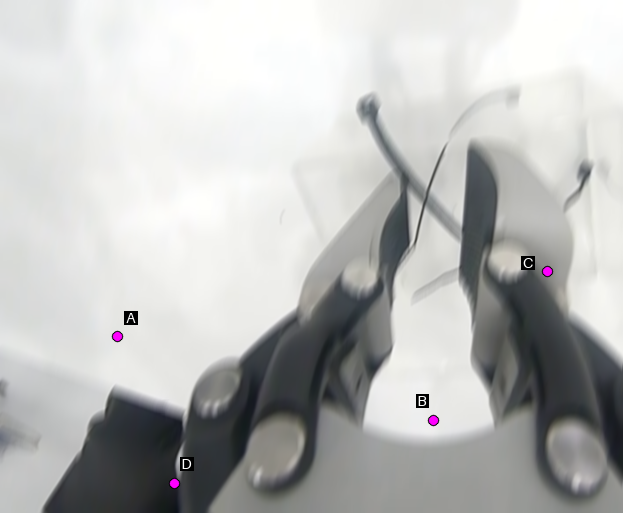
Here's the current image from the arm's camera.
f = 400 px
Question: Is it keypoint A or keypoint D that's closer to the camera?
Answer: keypoint A

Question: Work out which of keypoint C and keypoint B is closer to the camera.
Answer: keypoint C

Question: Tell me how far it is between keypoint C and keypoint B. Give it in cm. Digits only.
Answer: 19.0

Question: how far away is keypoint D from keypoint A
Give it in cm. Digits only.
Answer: 77.4

